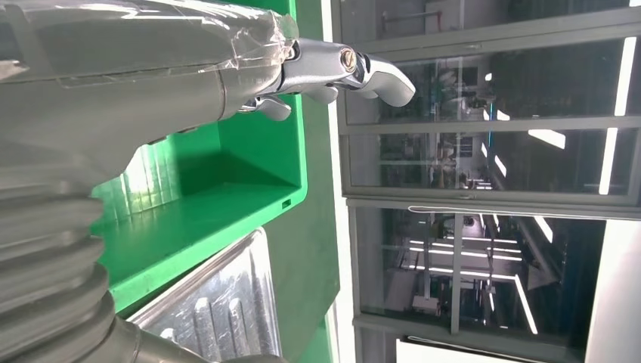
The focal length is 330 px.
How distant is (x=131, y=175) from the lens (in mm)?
293

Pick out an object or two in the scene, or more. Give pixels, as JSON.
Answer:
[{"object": "green delivery box", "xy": [227, 190]}]
